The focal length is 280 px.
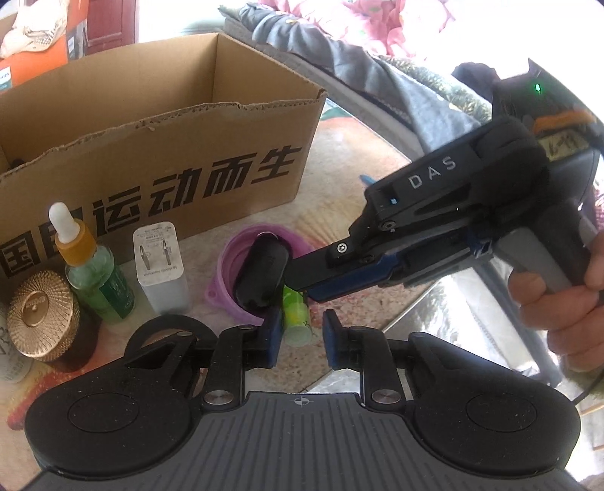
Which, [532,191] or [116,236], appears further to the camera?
[116,236]

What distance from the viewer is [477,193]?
0.313 ft

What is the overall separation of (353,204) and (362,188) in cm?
3.2

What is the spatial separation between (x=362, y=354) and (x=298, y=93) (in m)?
0.18

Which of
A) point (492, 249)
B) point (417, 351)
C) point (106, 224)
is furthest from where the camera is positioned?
point (106, 224)

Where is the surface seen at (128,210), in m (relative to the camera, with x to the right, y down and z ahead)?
(-0.107, -0.023, 0.148)

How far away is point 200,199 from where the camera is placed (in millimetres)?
182

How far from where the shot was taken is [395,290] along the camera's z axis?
0.728 feet

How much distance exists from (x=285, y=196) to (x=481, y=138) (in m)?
0.18

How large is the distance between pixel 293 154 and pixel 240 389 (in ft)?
0.57

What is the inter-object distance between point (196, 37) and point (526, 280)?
1.205 feet

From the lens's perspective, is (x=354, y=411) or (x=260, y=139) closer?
(x=354, y=411)

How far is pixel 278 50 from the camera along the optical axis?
61.0cm

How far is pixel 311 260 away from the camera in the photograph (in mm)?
147

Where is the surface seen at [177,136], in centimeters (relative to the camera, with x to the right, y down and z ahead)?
(-6.7, -6.0, 13.3)

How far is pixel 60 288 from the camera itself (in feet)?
0.38

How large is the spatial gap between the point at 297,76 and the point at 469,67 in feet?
2.46

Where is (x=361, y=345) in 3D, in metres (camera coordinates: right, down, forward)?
(0.020, 0.032, 0.091)

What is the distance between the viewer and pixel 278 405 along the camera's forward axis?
0.191 feet

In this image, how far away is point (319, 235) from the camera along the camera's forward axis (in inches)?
9.42

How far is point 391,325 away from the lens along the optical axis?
0.661ft

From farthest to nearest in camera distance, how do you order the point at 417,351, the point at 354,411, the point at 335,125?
1. the point at 335,125
2. the point at 417,351
3. the point at 354,411

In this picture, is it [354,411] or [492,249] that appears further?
[492,249]
